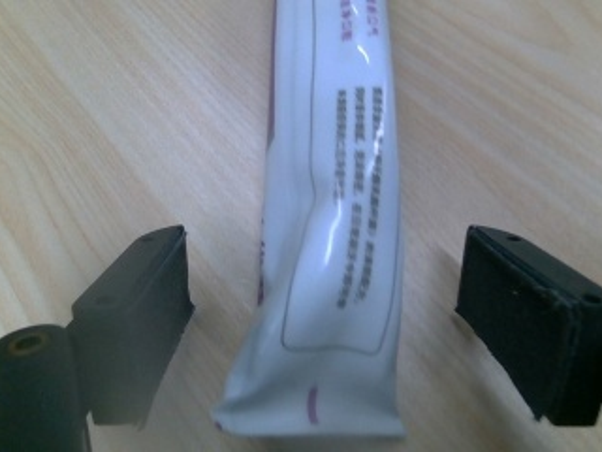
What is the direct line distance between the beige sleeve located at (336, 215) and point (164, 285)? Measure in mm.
Not in view.
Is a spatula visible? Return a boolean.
False
How much distance lies between point (40, 392) and point (25, 144), point to point? Measure in mm.
105 millimeters.
At which pixel can you see the white tube, and how far away, in mm?
(339, 217), 87 millimeters
